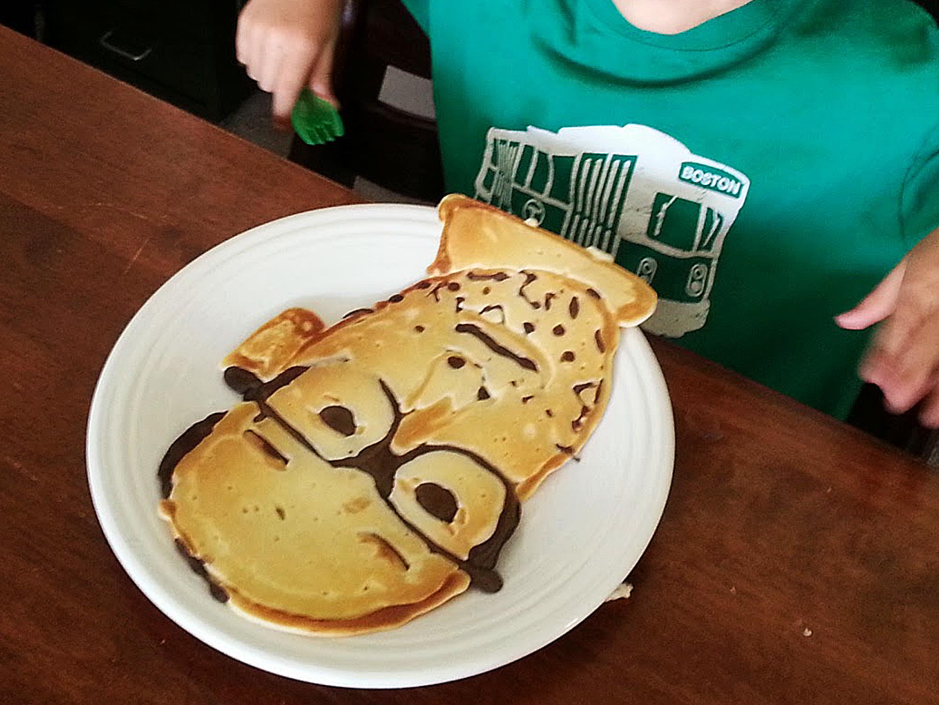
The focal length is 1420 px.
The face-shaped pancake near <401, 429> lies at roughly 621 millimeters from the camera.
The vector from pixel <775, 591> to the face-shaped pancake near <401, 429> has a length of 175 millimeters.
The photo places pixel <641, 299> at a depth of 657 millimeters.
